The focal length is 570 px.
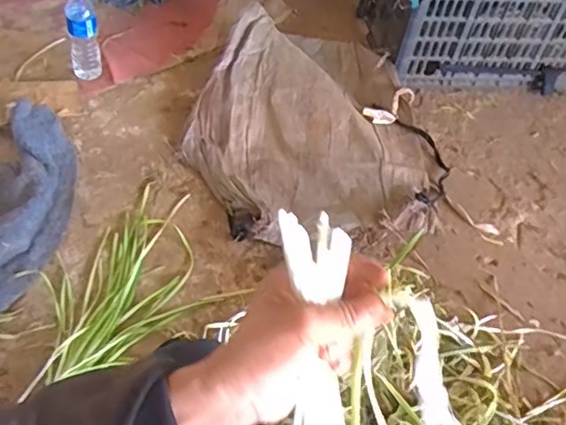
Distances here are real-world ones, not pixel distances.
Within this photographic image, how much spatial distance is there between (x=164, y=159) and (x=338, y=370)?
2.711 ft

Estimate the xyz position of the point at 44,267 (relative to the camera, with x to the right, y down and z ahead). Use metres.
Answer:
(-0.400, 0.092, 0.928)

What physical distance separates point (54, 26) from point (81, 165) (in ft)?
1.546

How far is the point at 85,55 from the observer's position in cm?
122.9

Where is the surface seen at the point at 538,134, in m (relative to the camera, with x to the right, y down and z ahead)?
(0.576, -0.179, 1.334)

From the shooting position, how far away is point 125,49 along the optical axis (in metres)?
1.393

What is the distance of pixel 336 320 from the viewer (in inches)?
13.85

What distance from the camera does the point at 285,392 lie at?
356 mm

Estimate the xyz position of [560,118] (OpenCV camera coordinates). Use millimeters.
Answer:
(650, -223, 1389)

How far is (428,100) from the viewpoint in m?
1.375

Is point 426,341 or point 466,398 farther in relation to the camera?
point 466,398

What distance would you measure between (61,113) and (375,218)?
2.252 ft

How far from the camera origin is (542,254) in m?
1.111

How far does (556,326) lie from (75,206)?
0.866 m

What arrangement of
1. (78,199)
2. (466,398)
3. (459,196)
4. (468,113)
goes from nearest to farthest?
(466,398)
(78,199)
(459,196)
(468,113)

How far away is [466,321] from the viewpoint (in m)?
0.975

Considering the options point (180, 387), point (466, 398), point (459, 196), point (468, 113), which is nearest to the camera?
point (180, 387)

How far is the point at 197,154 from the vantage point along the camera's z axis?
1.144 metres

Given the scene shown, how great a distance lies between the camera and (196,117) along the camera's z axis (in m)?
1.185

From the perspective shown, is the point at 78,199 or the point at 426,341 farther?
the point at 78,199

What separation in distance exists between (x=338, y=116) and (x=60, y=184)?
1.928ft

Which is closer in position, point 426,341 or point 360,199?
point 426,341

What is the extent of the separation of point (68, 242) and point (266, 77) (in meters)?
0.557
